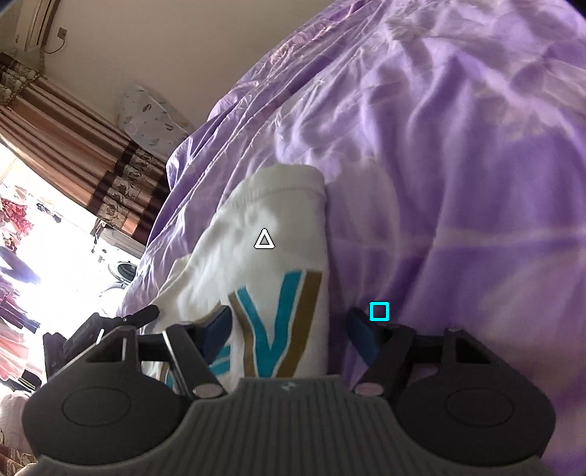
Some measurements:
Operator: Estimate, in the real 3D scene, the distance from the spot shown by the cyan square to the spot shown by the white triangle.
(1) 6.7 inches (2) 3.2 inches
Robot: 2
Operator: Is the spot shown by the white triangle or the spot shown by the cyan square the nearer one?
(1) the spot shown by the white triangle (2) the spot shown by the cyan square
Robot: 2
